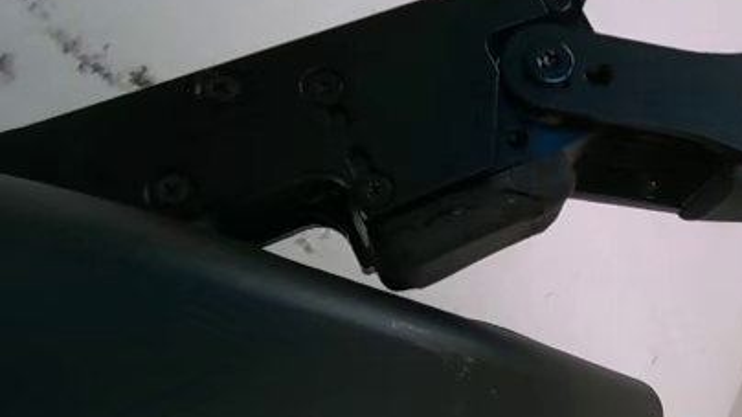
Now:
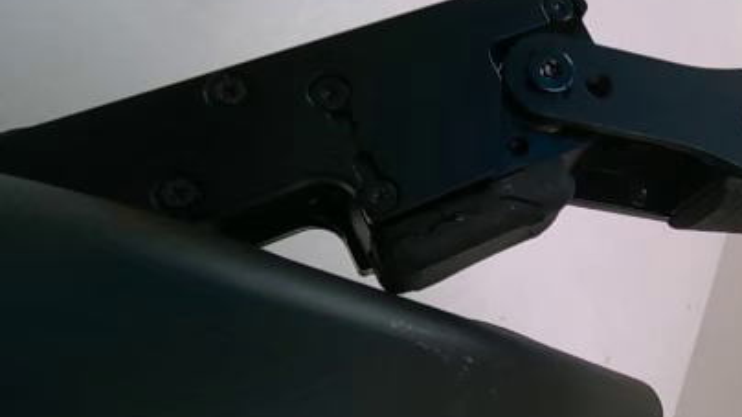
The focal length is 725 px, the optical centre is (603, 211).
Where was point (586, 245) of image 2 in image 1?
[639, 245]
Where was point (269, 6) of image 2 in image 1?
out of view
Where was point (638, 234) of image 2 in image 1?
[696, 236]
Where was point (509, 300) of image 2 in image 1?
[554, 281]
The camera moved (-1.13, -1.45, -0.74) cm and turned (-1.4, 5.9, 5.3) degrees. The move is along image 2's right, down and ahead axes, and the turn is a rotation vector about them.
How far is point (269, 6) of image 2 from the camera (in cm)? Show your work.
Match in image 1: out of view, so can't triangulate
Depth by eye ≈ 20.9 cm
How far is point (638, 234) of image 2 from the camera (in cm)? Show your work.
Match in image 1: (696, 236)
Lens distortion: small
Without the rotation = (696, 236) rotated by (1.4, -5.9, -5.3) degrees = (622, 213)
Shift in y = 213 - 234 = -21 px
Pixels from centre = 213 - 211 = 2 px
Depth = (focal length × move down - pixels from centre × move ahead) / shift = (725 × (-1.45) - 2 × (-0.74)) / (-21) = (-1051.25 - (-1.48)) / (-21) = -1049.77 / (-21) = 50.0 cm
